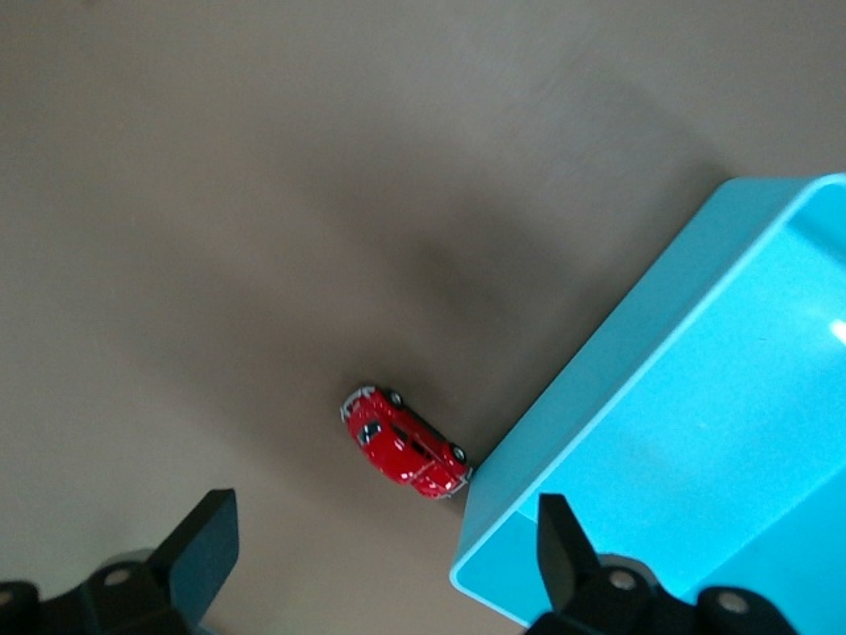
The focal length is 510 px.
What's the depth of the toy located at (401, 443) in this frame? 381 mm.
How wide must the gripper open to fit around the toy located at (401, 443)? 50 mm.
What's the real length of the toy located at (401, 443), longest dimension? 113 mm.
